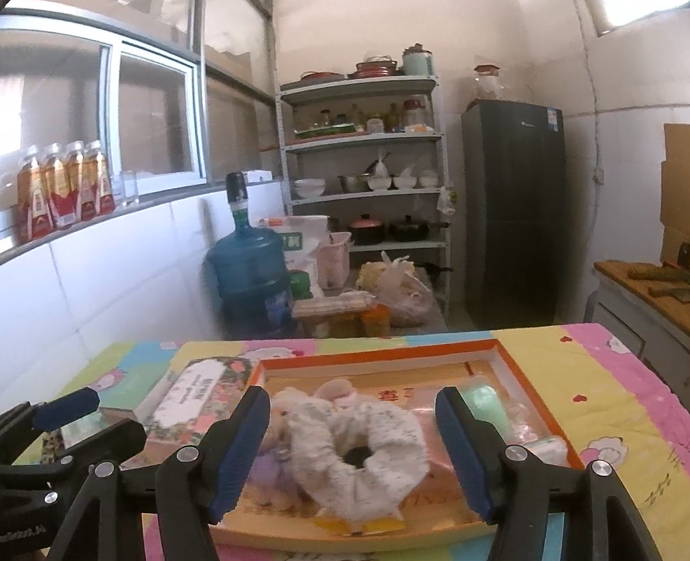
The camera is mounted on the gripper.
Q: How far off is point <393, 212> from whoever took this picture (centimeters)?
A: 212.4
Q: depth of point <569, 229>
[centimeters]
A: 167.7
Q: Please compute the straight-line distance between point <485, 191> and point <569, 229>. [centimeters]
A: 73.4
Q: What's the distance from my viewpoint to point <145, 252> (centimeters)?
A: 69.6
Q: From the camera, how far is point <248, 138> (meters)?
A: 1.769
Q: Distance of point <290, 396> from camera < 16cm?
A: No.
